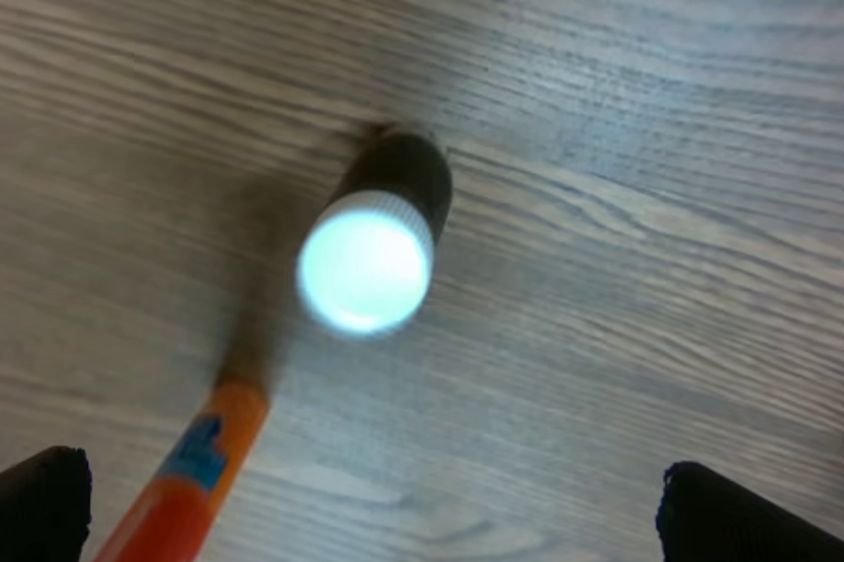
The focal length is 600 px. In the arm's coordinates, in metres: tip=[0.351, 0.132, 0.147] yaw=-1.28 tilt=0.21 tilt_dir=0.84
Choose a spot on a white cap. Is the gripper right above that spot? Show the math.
White cap: pixel (363, 262)
Where the gripper would land: (412, 249)
Error right in the picture ≈ -0.007 m
Error up in the picture ≈ 0.023 m (measured parallel to the ground, though from here the point appears below the landing spot)
Picture right, in the arm's axes = (cos(yaw), sin(yaw)) = (cos(-1.28), sin(-1.28)) = (0.287, -0.958)
Picture up, in the arm's axes = (-sin(yaw), cos(yaw)) = (0.958, 0.287)
Move = error right × picture right + error up × picture up = -0.007 × (0.287, -0.958) + 0.023 × (0.958, 0.287) = (0.020, 0.013) m
Target = tip + move = (0.351, 0.132) + (0.020, 0.013) = (0.371, 0.145) m
Length of the move = √(0.020² + 0.013²) = 0.024 m
Lined up (within 0.02 m)? 0.024 ≥ 0.02, so no
